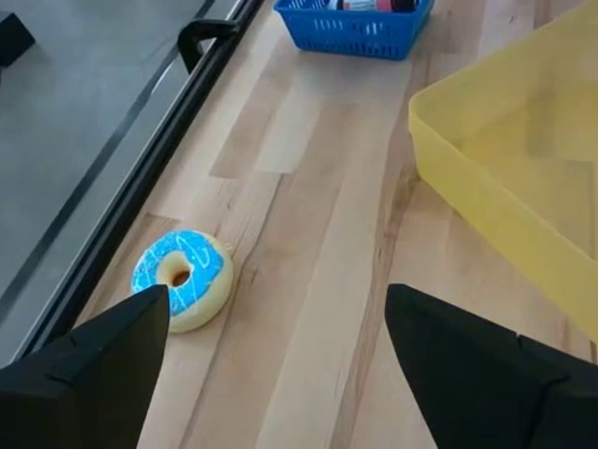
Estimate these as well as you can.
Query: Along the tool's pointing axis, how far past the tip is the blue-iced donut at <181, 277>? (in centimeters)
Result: 19.5 cm
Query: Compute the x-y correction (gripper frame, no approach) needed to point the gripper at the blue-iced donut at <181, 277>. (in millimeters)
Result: 60 mm to the left, 93 mm down
